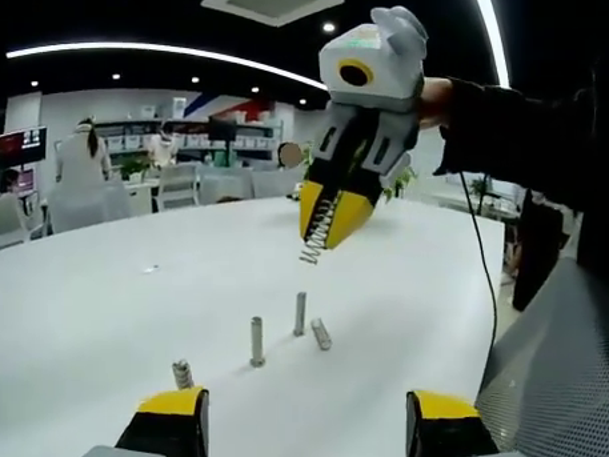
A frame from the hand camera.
How far into the scene is the spot at pixel (404,67), counting from the camera? 174 mm
I'd like the distance from the camera to the spot at pixel (336,260). 632 mm
Between the spot at pixel (449,249) and the spot at pixel (188,257), which is nearer the lens? the spot at pixel (188,257)
Which is farther away in this picture, the spot at pixel (156,455) or the spot at pixel (263,96)? the spot at pixel (263,96)
From this vantage point, how far off is the spot at pixel (187,151)? 5178 mm
How far is it from the spot at pixel (156,455) over to the spot at pixel (449,249)? 889 mm
